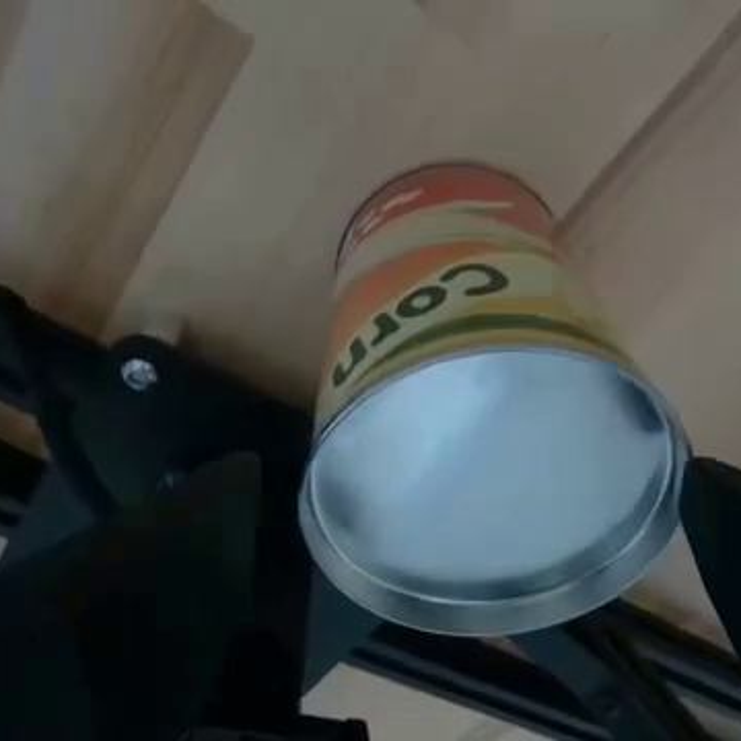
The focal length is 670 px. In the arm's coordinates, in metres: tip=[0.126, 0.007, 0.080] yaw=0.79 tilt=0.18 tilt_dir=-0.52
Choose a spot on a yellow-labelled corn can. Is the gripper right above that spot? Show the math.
Yellow-labelled corn can: at (480, 445)
Going straight down, the gripper lands at: (483, 478)
Gap right in the picture ~ -0.001 m
Gap up in the picture ~ 0.006 m
Picture right, in the arm's axes = (cos(yaw), sin(yaw)) = (cos(0.79), sin(0.79)) = (0.704, 0.710)
Picture up, in the arm's axes = (-sin(yaw), cos(yaw)) = (-0.710, 0.704)
Move = gap right * picture right + gap up * picture up = -0.001 * (0.704, 0.710) + 0.006 * (-0.710, 0.704) = (-0.005, 0.004) m
Goal = tip + move = (0.126, 0.007) + (-0.005, 0.004) = (0.121, 0.011) m
Length of the move = sqrt((-0.005)**2 + 0.004**2) = 0.006 m
Lined up (within 0.02 m)? 0.006 < 0.02, so yes
